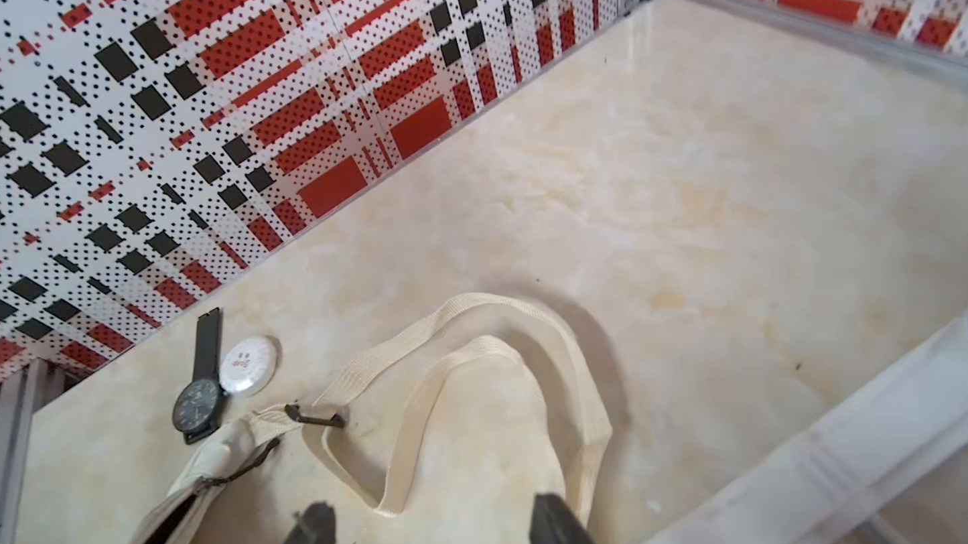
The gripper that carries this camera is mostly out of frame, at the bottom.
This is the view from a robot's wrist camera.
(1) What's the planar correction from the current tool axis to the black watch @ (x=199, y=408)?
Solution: 17.4 centimetres left; 13.9 centimetres down.
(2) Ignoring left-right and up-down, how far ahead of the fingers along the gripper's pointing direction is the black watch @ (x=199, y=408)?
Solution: About 19.6 centimetres.
